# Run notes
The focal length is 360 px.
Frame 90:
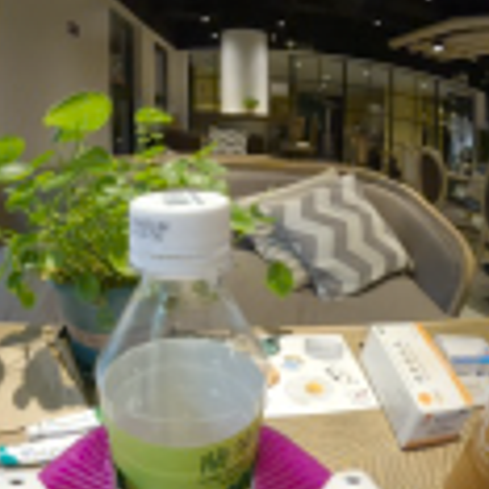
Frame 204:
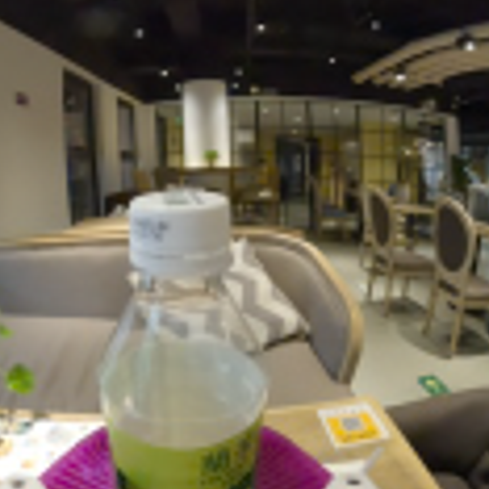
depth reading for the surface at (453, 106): 5.51 m
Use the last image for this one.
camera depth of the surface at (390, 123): 6.05 m
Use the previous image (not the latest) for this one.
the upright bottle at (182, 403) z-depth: 0.09 m
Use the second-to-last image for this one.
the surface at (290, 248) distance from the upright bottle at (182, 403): 1.13 m
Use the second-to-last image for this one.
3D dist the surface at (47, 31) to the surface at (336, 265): 2.16 m
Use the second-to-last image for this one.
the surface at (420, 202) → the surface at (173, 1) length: 4.54 m
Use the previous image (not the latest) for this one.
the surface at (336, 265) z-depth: 1.12 m
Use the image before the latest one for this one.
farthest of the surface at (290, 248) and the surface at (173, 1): the surface at (173, 1)
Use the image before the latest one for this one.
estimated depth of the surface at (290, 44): 5.28 m
